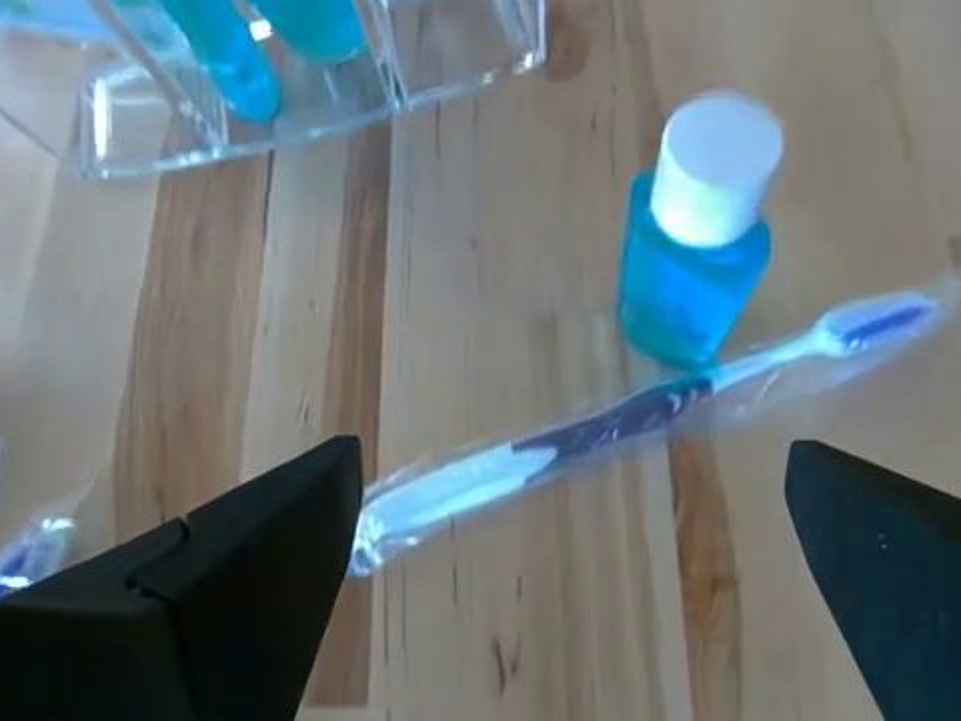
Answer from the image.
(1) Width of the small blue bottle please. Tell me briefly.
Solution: Looks like 3.2 cm.
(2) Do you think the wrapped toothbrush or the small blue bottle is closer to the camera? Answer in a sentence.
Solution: It looks like the small blue bottle is nearer.
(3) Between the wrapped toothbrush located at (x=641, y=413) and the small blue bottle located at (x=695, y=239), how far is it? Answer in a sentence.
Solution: My estimate is 7.3 cm.
